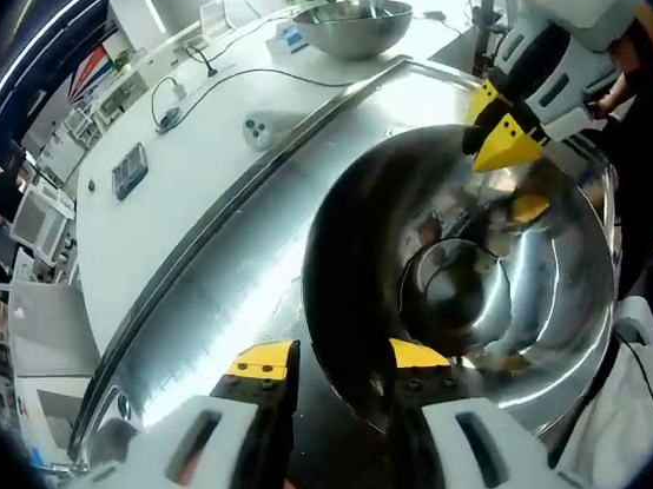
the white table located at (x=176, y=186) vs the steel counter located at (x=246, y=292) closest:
The steel counter.
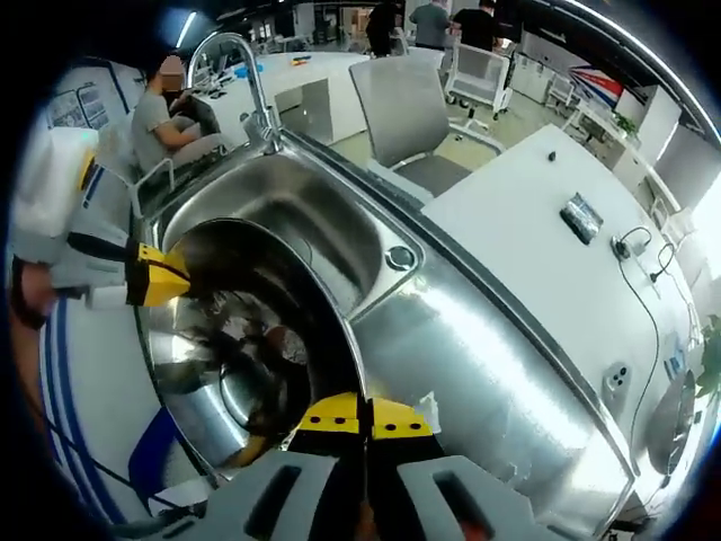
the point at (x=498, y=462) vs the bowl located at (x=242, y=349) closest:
The bowl located at (x=242, y=349).
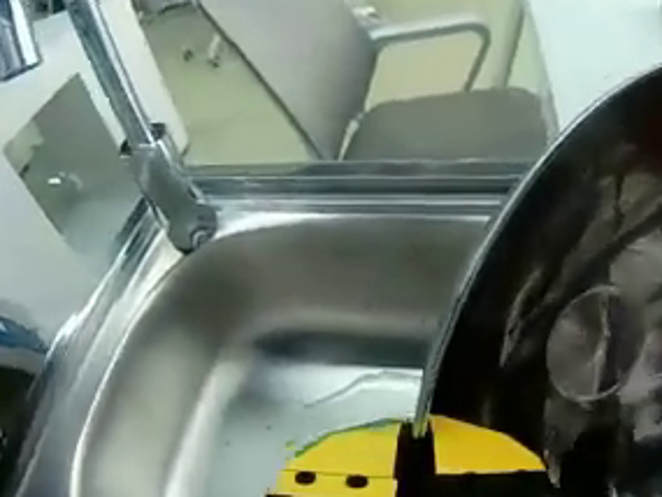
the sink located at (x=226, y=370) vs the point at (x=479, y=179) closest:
The point at (x=479, y=179).
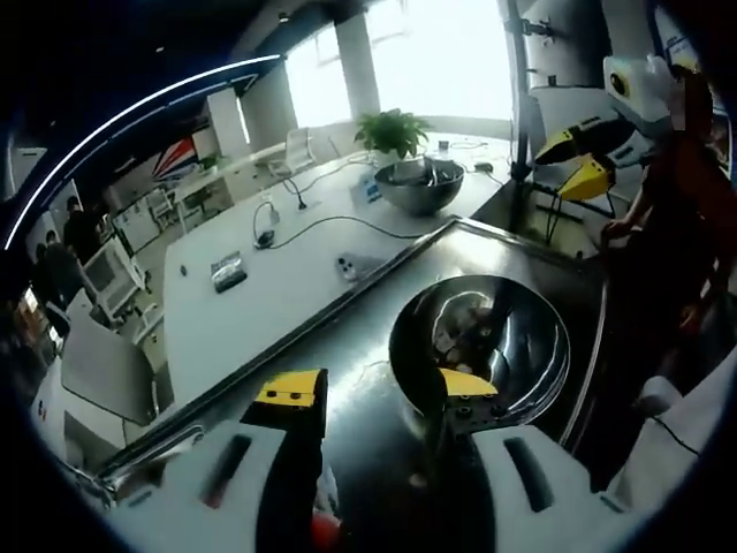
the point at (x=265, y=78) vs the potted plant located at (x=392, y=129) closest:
The potted plant located at (x=392, y=129).
